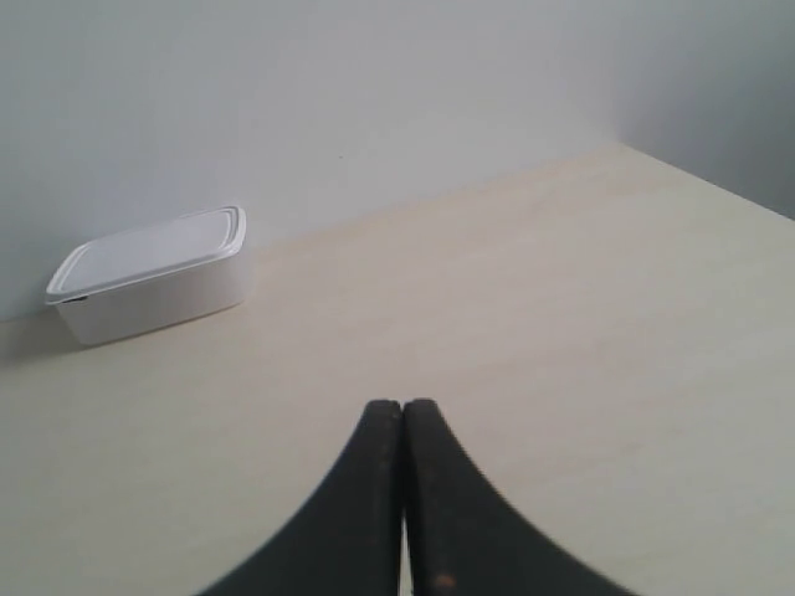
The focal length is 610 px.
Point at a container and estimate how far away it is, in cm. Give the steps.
Position in the image: (133, 282)
Opposite edges: (49, 304), (247, 252)
Apparent size = sqrt((247 - 49)^2 + (304 - 252)^2) = 205 px
True size ≈ 18.1 cm
Distance from the camera = focal length * true size / apparent size = 610 * 18.1 / 205 = 53.9 cm
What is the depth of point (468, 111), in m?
0.67
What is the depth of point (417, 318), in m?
0.50
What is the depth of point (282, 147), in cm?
65.3
